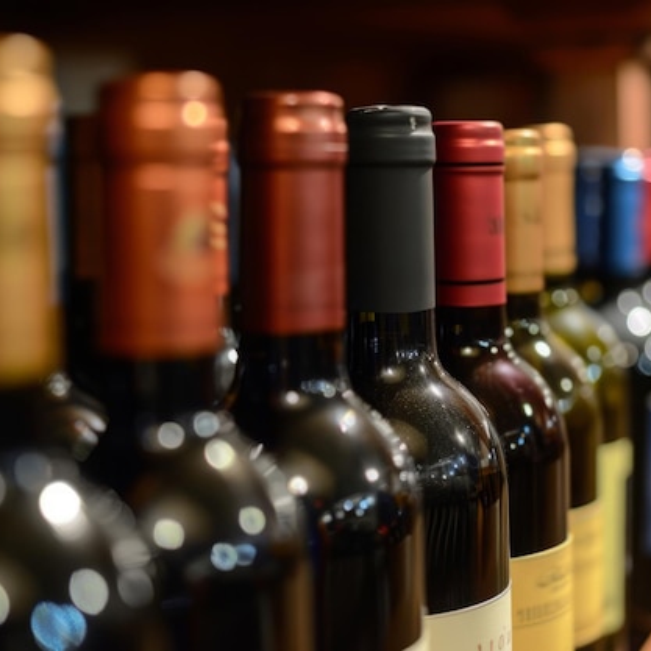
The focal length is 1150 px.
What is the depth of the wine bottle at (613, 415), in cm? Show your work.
Endpoints: (537, 124), (623, 617)
Physical size ≈ 35.0 cm
Size in pixels = √((623 - 537)² + (617 - 124)²) = 500 px
Distance from the camera = focal length × physical size / size in pixels = 1150 × 35.0 / 500 = 80.5 cm
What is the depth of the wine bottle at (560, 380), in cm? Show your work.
Endpoints: (504, 137), (602, 605)
Physical size ≈ 29.5 cm
Size in pixels = √((602 - 504)² + (605 - 137)²) = 478 px
Distance from the camera = focal length × physical size / size in pixels = 1150 × 29.5 / 478 = 71.0 cm
